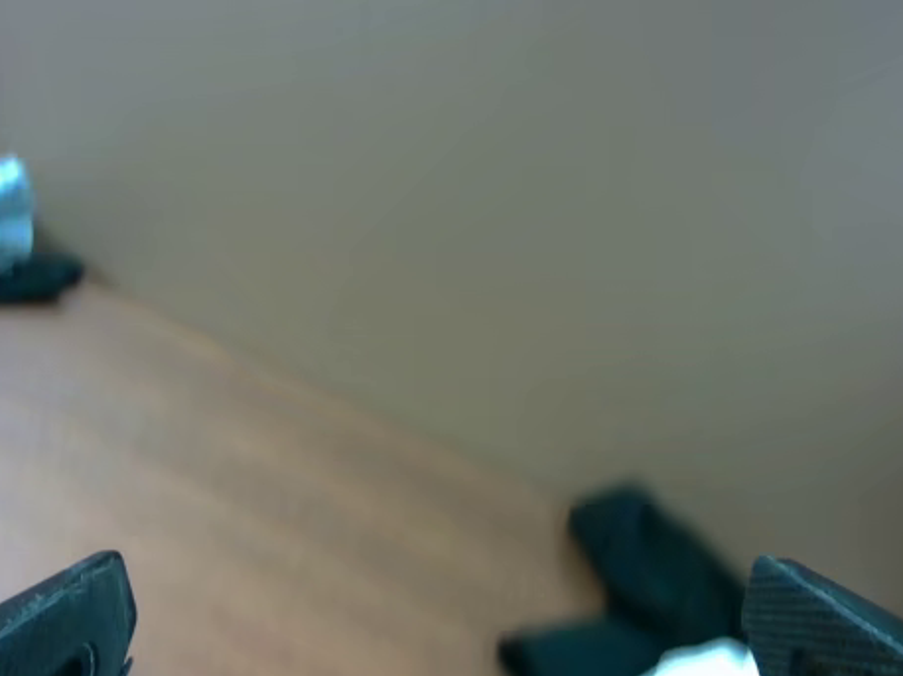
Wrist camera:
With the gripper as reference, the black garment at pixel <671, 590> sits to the right.
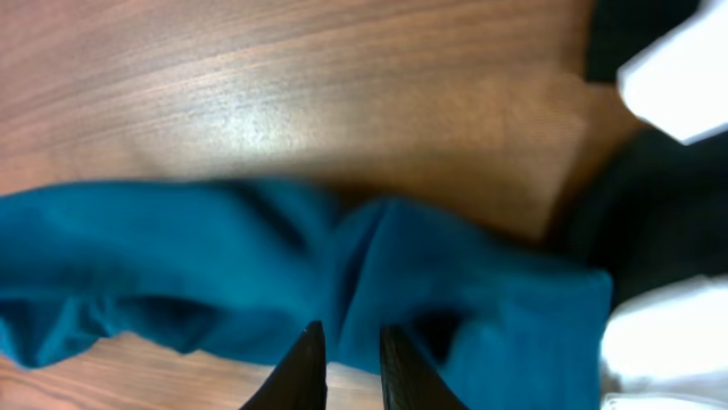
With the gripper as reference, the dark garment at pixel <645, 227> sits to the right.
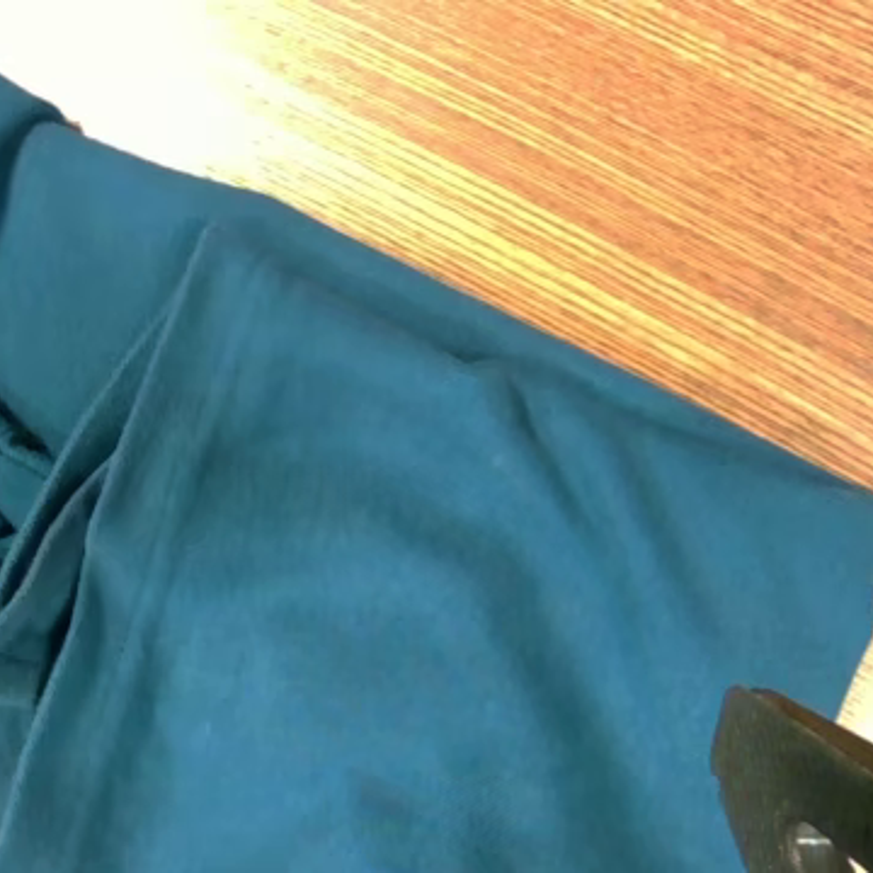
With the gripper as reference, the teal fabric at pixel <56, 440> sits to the left.
